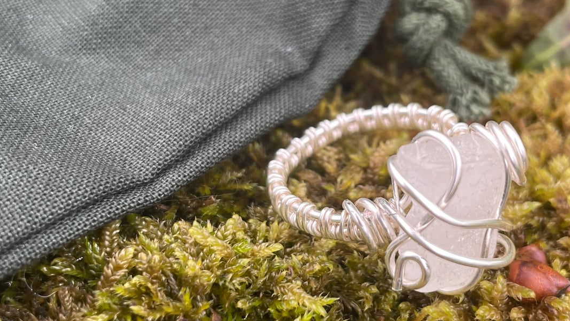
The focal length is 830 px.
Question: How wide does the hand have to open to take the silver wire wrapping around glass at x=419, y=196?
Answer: 20 mm

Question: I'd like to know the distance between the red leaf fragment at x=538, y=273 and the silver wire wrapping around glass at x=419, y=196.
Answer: 21 mm

